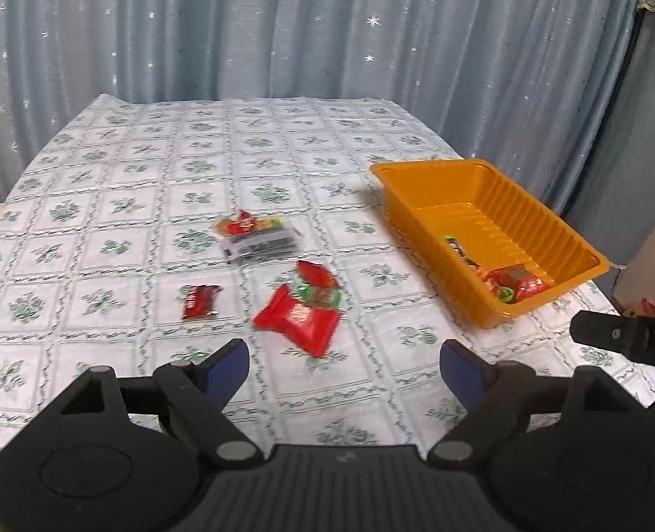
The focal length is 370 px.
What's the depth to the spot at x=150, y=285? Report lengths in centimetres. No need to be exact.
36
Depth of the spot at x=42, y=161 from the viewer? Report lengths in centimetres. No need to be exact.
52
Relative to the spot at x=312, y=417, how far back does the spot at x=416, y=238 sit? Report lengths in centimetres. No need to be exact.
15
From the camera's point of view, which is nearer: the spot at x=581, y=211 or the spot at x=225, y=52?
spot at x=225, y=52
The spot at x=42, y=161 and the spot at x=225, y=52: distance? Report lengths in centimetres. No need to be exact.
48
What's the depth of the spot at x=232, y=56 in this frame? Report lengths in centimetres. No need to be exact.
76
Say how far the spot at x=150, y=285 is from the spot at x=416, y=238. Report lengths in centimetres. No need to be exact.
30
